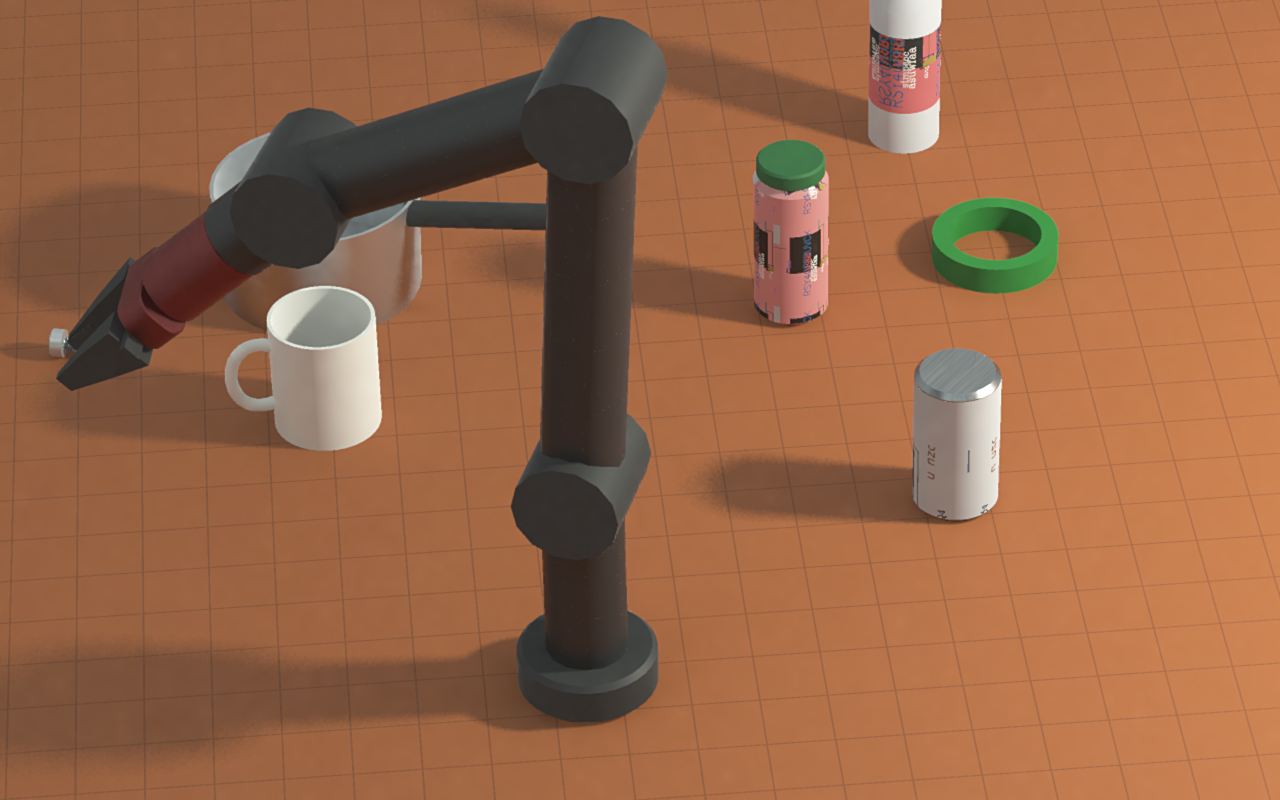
<question>Camera-to-mug at [318, 368] range in m? Round it.</question>
<answer>3.8 metres</answer>
<question>Give me the range from the camera to the can at [956, 434]. [m] Round it.</question>
<answer>3.7 metres</answer>
<question>I'd like the distance from the camera to the jar at [790, 232]. [m] Round it.</question>
<answer>3.9 metres</answer>
<question>Are the camera and the surface at [771, 148] separated by more than 2 metres? Reply YES or NO.</question>
<answer>YES</answer>
<question>Next, the distance between the can at [956, 434] and the surface at [652, 146]. [m] Round it.</question>
<answer>0.6 metres</answer>
<question>distance camera the surface at [1073, 2]
[m] Round it.</question>
<answer>4.4 metres</answer>
